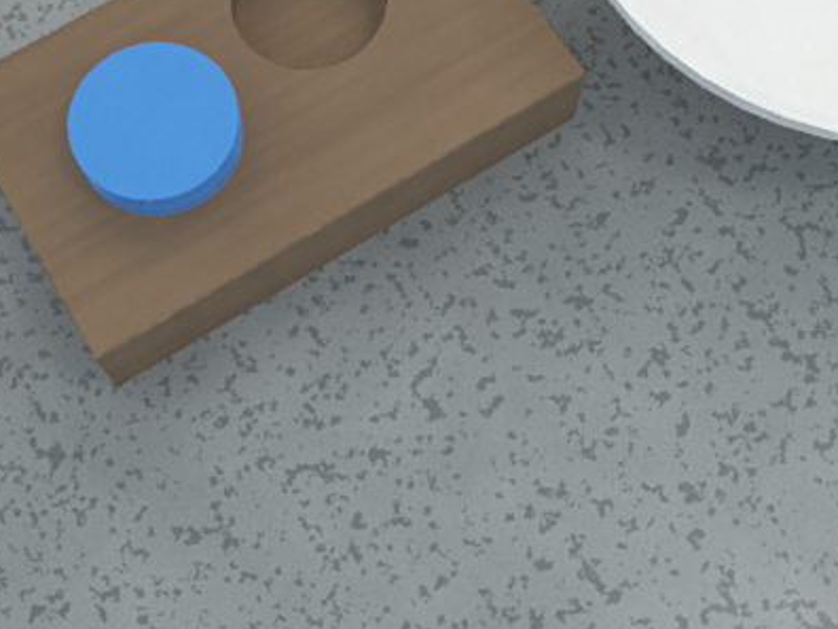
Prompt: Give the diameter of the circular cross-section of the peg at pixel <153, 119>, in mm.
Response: 35

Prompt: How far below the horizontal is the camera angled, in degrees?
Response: 75

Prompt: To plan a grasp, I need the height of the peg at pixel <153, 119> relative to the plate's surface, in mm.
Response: 9

